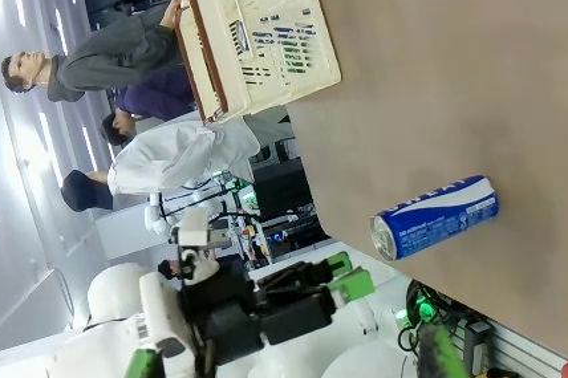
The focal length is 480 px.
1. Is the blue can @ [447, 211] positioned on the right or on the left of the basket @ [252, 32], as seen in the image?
right
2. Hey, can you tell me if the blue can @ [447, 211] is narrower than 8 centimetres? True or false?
True
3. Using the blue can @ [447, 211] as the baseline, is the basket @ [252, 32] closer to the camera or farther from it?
farther
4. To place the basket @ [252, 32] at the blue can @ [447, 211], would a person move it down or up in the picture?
down
